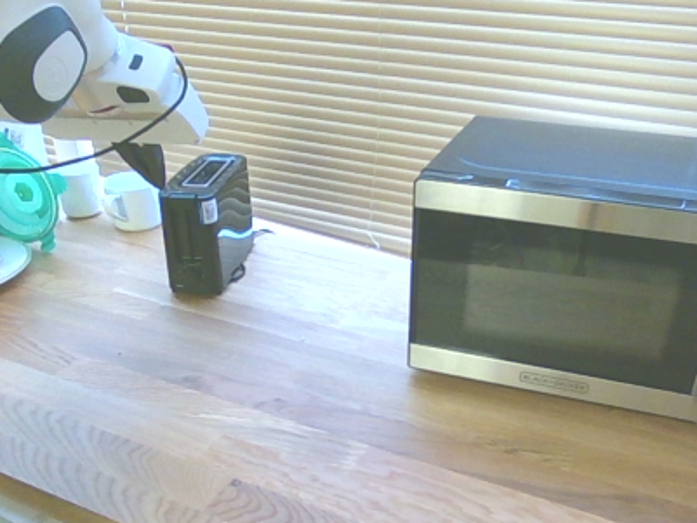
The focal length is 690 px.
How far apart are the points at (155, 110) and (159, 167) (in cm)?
11.4
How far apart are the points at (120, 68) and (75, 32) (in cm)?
8.0
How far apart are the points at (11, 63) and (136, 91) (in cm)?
14.3
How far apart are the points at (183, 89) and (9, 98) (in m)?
0.193
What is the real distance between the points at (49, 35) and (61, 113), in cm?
20.1
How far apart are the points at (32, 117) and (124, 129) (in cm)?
17.4
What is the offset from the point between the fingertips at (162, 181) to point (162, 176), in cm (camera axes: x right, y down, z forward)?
0.7, -0.2, -2.3
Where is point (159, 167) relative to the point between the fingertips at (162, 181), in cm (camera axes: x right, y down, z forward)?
0.8, -0.9, -4.0
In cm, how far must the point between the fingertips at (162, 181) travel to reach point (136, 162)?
5.0
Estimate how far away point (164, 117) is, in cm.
76.1
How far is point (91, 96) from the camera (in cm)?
71.4
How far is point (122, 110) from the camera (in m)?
0.765
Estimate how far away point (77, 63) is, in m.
0.635
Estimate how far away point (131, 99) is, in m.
0.720
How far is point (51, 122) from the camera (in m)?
0.800
